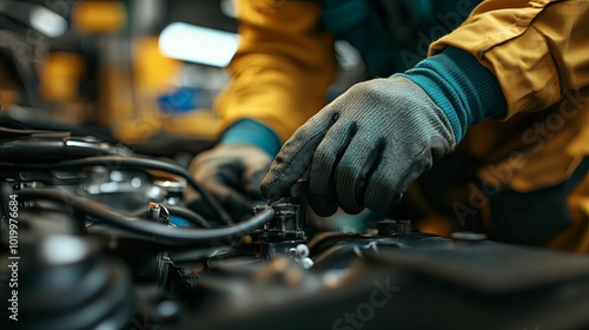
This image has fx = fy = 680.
Hey, how wide's the gray work glove at pixel 363,149?
Options: 0.398 m | 0.103 m | 0.202 m | 0.052 m
Answer:
0.103 m
From the camera, how far is the gray work glove at pixel 363,149?
Options: 0.159 m | 0.084 m | 0.563 m | 0.299 m
Answer:
0.563 m
